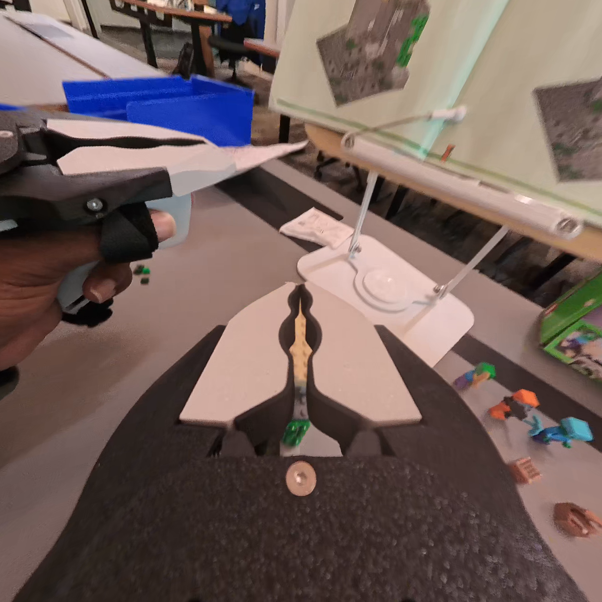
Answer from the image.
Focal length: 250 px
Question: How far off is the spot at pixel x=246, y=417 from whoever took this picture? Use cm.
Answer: ~6.4 cm.

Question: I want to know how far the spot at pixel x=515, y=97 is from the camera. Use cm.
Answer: ~18.9 cm.

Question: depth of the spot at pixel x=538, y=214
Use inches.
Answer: ~7.6 in.

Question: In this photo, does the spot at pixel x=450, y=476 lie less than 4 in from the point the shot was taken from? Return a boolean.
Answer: True

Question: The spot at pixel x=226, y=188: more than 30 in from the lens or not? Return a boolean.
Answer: False

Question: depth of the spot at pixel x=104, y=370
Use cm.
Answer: ~24.1 cm.

